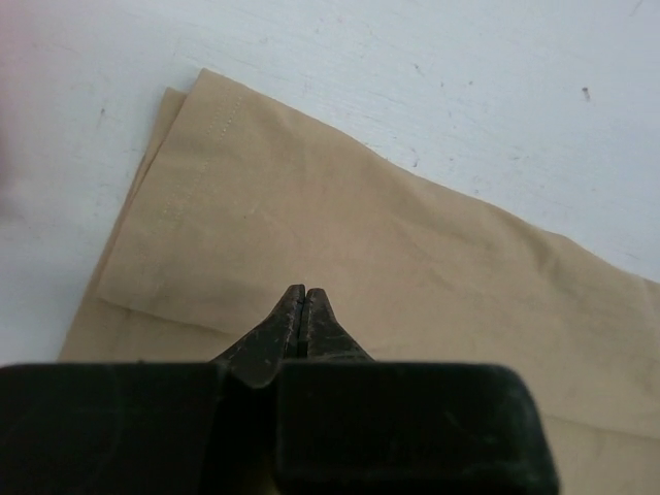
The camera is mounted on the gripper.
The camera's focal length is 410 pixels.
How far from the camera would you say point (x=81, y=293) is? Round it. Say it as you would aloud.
nineteen centimetres
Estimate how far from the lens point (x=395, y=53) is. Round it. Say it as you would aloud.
twenty-four centimetres
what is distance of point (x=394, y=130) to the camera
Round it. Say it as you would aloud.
twenty-four centimetres
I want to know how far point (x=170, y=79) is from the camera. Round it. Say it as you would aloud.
twenty-one centimetres
